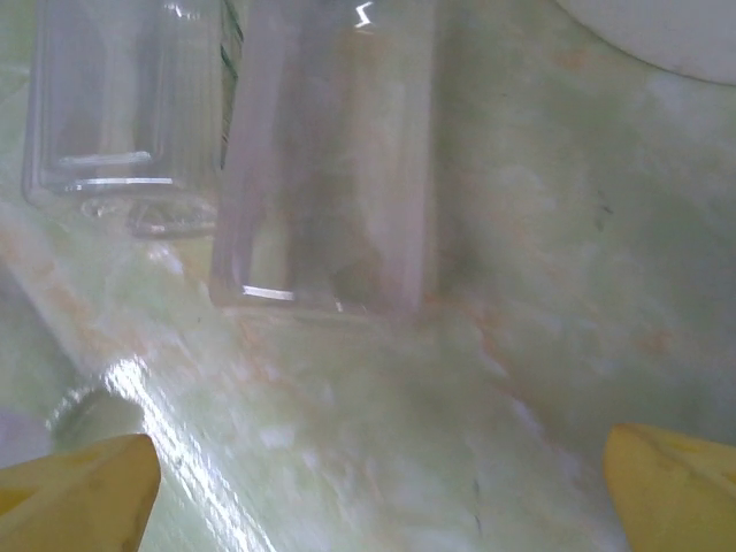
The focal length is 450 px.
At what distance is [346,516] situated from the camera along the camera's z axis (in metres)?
0.163

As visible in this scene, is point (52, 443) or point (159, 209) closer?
point (159, 209)

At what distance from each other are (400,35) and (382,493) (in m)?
0.188

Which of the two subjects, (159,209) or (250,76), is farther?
(250,76)

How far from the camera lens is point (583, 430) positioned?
166mm

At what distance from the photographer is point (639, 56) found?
0.185 metres

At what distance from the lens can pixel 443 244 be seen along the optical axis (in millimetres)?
179

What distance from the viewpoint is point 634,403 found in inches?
6.58

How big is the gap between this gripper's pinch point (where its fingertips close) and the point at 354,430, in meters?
0.078

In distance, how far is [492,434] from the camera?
16.7 cm

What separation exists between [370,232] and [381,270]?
16mm

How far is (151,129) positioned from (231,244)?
2.28 inches

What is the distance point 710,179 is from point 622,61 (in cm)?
6.2

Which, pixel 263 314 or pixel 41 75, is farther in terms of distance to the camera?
pixel 263 314

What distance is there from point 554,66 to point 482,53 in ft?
0.103

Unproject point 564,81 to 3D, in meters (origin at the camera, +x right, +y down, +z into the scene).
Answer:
(0.082, -0.083, 0.189)

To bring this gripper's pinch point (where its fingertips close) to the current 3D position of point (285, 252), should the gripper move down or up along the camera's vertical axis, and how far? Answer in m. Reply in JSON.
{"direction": "up", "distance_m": 0.046}

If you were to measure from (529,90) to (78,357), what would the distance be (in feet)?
0.702

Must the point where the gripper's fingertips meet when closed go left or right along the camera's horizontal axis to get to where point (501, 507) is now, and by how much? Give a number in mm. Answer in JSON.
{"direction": "right", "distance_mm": 46}

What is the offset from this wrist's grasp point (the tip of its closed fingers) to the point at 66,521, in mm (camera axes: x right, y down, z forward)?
(-49, 2, -24)

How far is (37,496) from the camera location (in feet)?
0.223

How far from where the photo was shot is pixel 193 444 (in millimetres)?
169

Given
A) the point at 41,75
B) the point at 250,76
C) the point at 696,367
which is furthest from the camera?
the point at 250,76

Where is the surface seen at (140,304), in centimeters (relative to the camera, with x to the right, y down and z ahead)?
(-9.2, 1.1, 17.8)

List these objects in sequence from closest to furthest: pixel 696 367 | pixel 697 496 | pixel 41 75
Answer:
pixel 697 496
pixel 41 75
pixel 696 367

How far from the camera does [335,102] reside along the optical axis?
190 millimetres

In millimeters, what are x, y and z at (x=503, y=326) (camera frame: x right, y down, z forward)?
(51, 19, 173)
